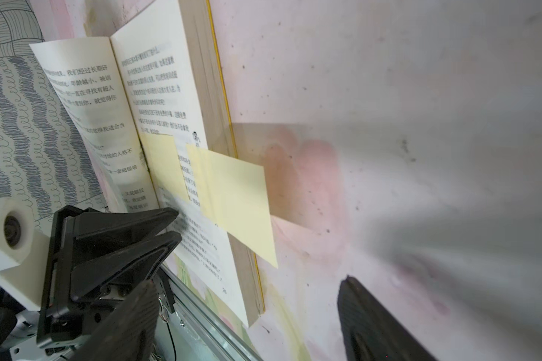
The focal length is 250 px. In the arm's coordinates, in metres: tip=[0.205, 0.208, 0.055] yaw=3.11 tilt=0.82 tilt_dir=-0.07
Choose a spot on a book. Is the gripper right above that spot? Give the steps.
Book: at (138, 82)
Where the gripper would land: (316, 230)
Gap right in the picture ~ -0.157 m
Gap up in the picture ~ 0.047 m
Picture right, in the arm's axes = (cos(yaw), sin(yaw)) = (cos(3.11), sin(3.11)) = (-1.000, 0.032)
Picture up, in the arm's axes = (-sin(yaw), cos(yaw)) = (-0.032, -1.000)
Move = gap right * picture right + gap up * picture up = -0.157 * (-1.000, 0.032) + 0.047 * (-0.032, -1.000) = (0.155, -0.052) m
New position = tip + move = (0.205, 0.208) + (0.155, -0.052) = (0.360, 0.156) m
Distance to move = sqrt(0.155**2 + (-0.052)**2) = 0.163 m
Lined up (within 0.02 m)? 0.163 >= 0.02, so no
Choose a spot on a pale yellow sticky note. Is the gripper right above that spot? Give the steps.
Pale yellow sticky note: at (230, 181)
Where the gripper would land: (316, 230)
Gap right in the picture ~ -0.043 m
Gap up in the picture ~ 0.015 m
Picture right, in the arm's axes = (cos(yaw), sin(yaw)) = (cos(3.11), sin(3.11)) = (-1.000, 0.032)
Picture up, in the arm's axes = (-sin(yaw), cos(yaw)) = (-0.032, -1.000)
Move = gap right * picture right + gap up * picture up = -0.043 * (-1.000, 0.032) + 0.015 * (-0.032, -1.000) = (0.043, -0.016) m
New position = tip + move = (0.205, 0.208) + (0.043, -0.016) = (0.248, 0.192) m
Distance to move = sqrt(0.043**2 + (-0.016)**2) = 0.046 m
Lined up (within 0.02 m)? 0.046 >= 0.02, so no
